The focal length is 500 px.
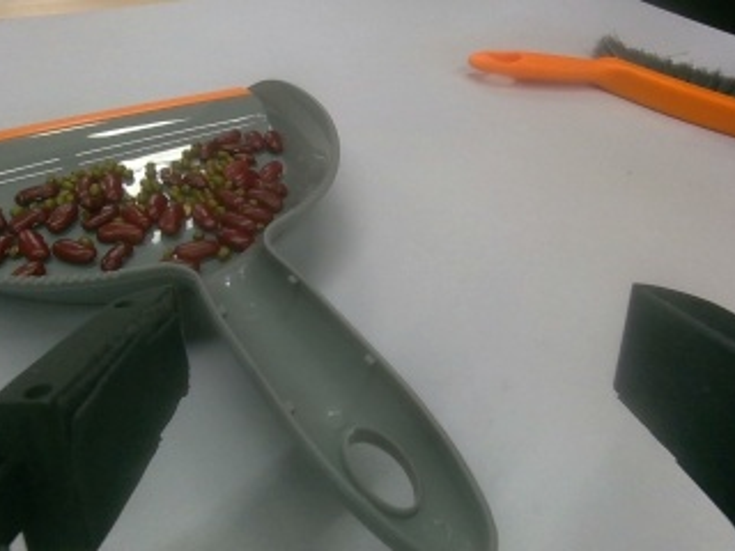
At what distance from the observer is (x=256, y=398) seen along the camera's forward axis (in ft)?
0.504

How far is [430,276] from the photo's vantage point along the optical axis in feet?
0.667

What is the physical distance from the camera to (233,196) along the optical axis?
0.209m

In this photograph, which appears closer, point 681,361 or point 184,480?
point 681,361

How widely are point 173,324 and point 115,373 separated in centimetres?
1.7

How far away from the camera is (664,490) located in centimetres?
15.4

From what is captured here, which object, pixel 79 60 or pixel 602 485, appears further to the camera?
pixel 79 60

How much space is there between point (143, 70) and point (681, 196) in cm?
31.3

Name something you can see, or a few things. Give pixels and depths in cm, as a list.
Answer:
- brush (635,81): 35.2 cm

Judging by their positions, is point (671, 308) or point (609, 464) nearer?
point (671, 308)

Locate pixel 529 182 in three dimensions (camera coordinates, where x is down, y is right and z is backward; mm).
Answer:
(-49, 85, -264)

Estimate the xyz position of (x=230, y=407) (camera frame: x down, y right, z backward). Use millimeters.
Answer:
(40, -42, -150)

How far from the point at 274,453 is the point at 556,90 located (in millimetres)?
319

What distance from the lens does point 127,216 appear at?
0.639 feet

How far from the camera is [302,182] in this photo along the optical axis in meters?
0.223

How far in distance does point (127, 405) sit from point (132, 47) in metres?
0.307

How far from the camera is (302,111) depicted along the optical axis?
24.9 centimetres

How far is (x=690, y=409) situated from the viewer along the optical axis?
7.6 centimetres
